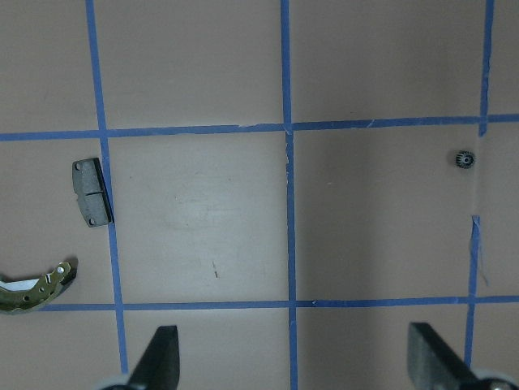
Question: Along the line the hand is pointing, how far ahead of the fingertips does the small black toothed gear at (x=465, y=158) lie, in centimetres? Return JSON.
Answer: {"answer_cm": 32.4}

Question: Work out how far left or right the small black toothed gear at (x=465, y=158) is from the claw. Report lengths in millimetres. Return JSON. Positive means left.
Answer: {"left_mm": -242}

